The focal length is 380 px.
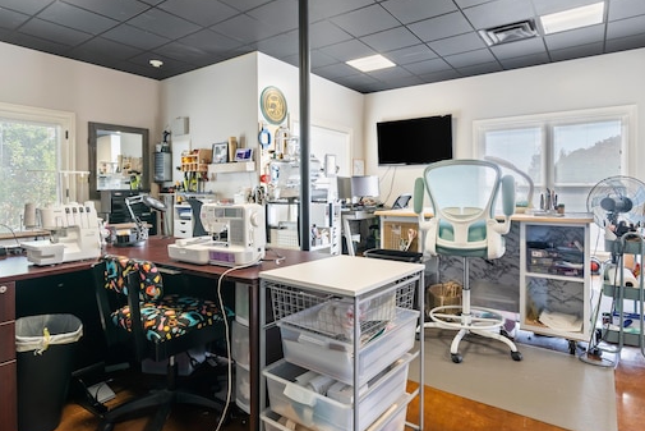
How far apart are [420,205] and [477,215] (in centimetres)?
40

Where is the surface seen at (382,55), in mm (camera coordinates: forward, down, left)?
(4694, -1993, -755)

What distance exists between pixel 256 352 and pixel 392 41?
3.78 meters

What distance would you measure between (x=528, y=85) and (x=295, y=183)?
3.43 m

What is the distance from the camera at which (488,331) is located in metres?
2.71

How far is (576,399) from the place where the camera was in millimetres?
2106

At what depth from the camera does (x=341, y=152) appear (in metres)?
6.14

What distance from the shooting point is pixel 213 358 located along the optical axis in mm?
2636

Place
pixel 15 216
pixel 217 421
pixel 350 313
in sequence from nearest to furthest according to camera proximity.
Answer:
pixel 350 313
pixel 217 421
pixel 15 216

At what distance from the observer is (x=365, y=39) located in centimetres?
418

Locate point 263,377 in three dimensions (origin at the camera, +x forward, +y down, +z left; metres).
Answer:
(1.68, 0.69, 0.25)

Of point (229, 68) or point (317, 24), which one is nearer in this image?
point (317, 24)

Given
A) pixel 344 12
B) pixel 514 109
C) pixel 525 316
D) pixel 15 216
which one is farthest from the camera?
pixel 514 109

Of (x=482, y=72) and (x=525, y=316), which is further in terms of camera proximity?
(x=482, y=72)

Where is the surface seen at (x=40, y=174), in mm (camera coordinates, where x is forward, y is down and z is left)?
(4523, -474, 3212)

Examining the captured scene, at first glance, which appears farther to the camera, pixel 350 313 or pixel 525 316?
pixel 525 316

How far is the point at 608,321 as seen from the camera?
280cm

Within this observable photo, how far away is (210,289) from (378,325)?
4.01 ft

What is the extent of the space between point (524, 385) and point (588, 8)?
3424 millimetres

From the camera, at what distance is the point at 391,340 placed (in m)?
1.65

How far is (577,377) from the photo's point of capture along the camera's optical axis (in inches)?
92.0

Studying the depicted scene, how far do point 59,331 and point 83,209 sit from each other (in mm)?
679

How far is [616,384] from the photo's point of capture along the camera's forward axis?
225cm
